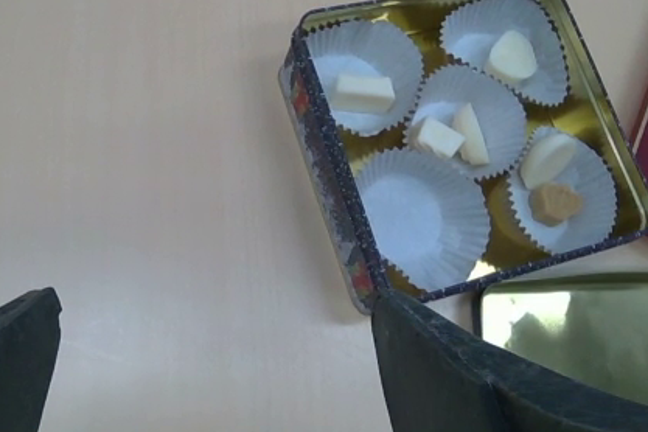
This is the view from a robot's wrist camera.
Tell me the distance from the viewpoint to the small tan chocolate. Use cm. 36.3 cm
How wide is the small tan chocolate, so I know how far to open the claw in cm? 2.8 cm
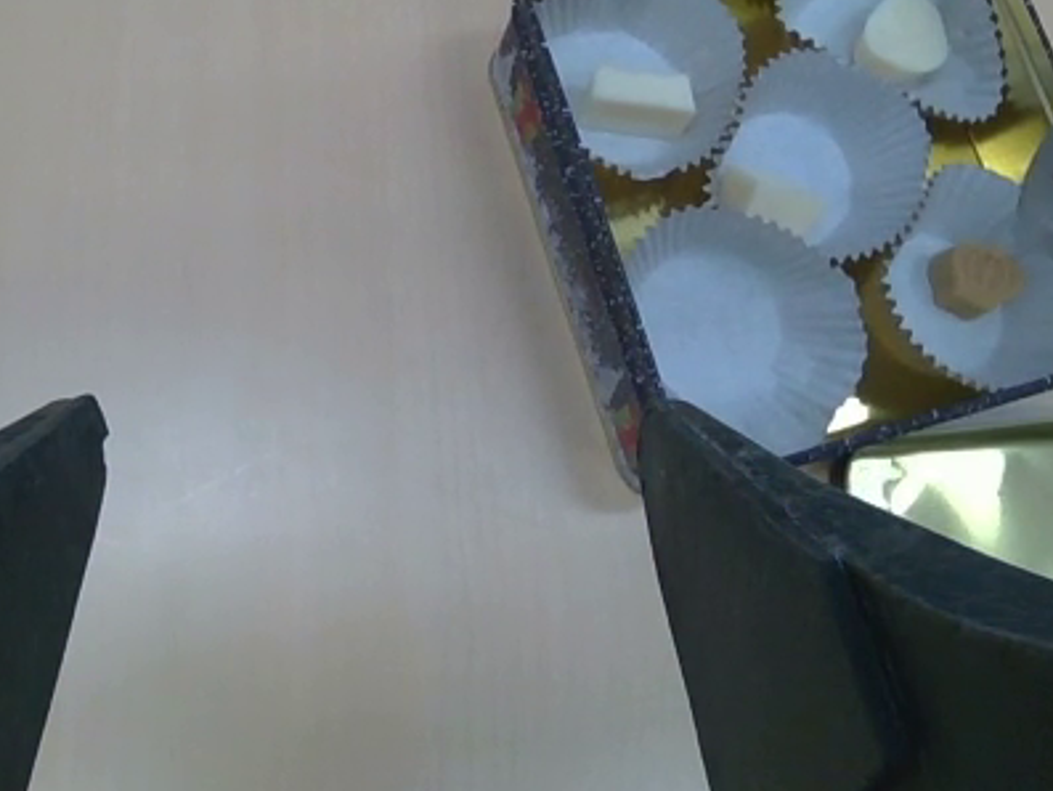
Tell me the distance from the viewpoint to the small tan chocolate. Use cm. 35.2 cm
